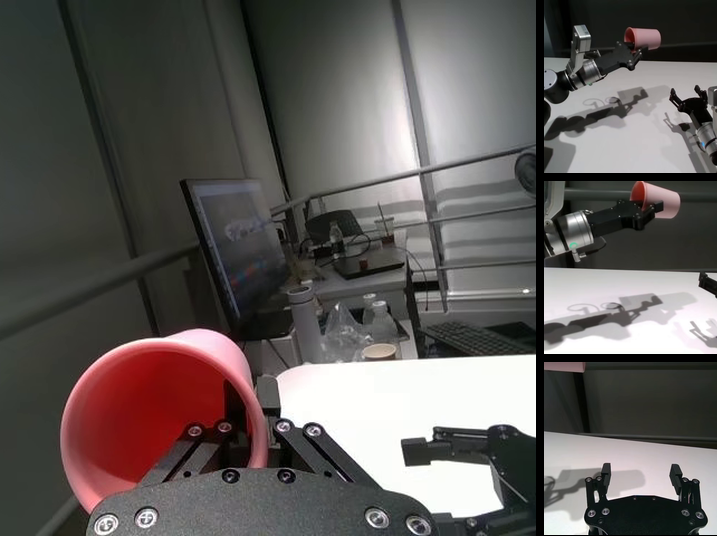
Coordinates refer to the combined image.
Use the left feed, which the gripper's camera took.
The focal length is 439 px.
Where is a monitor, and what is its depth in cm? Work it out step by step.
Location: (237, 256)
Edge pixels: (217, 180), (261, 302)
Size in the image = √((261 - 217)² + (302 - 180)²) = 130 px
Real size ≈ 35.2 cm
Distance from the camera = focal length · real size / size in the image = 439 · 35.2 / 130 = 118.9 cm
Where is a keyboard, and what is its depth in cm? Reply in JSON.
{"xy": [466, 333], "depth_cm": 118.8}
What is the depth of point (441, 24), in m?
2.583
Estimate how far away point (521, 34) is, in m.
2.423
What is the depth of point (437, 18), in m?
2.588
